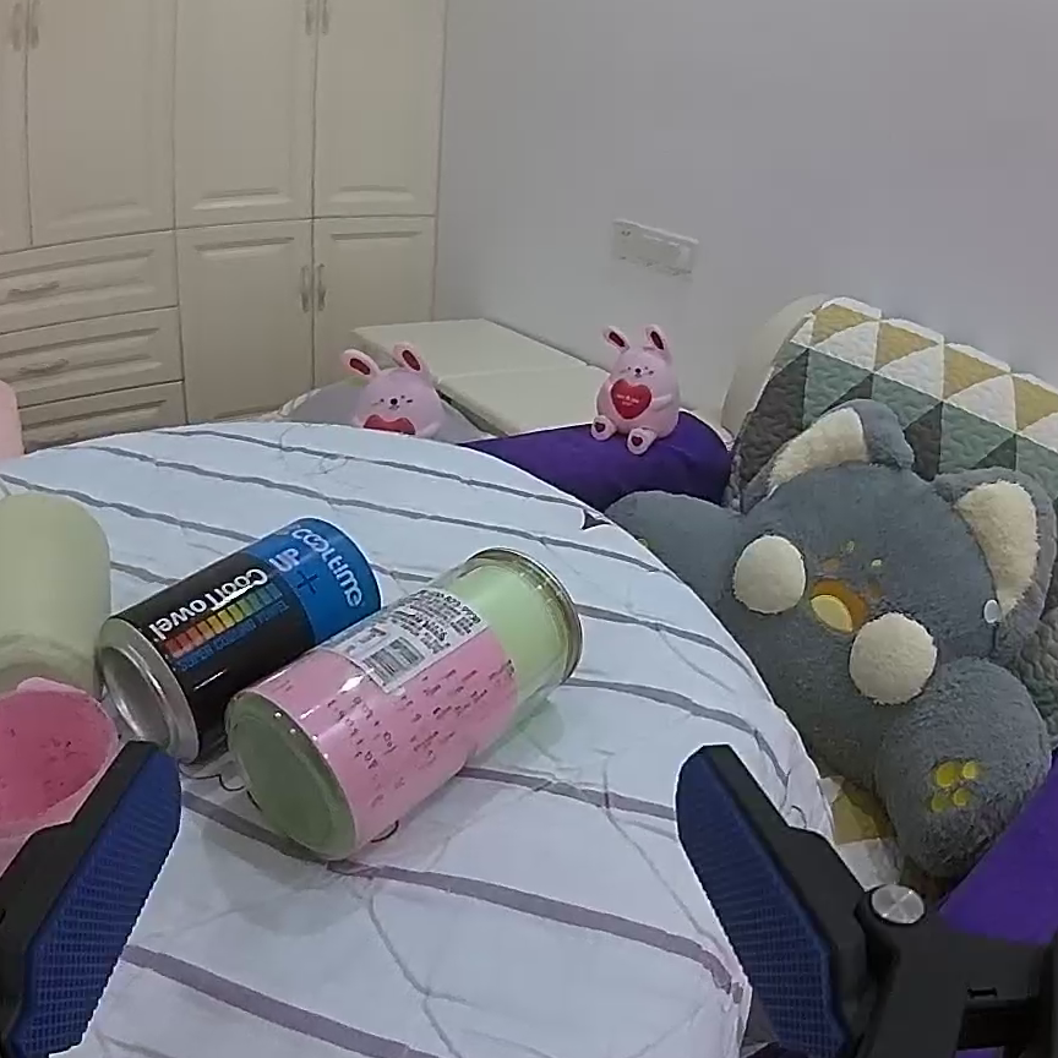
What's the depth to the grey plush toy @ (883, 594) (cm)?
67.8 cm.

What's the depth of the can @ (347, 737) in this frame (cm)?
22.6 cm.

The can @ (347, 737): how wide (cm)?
6.1 cm.

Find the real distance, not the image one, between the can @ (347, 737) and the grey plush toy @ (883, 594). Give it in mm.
671 mm.

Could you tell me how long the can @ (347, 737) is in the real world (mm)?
144 mm.

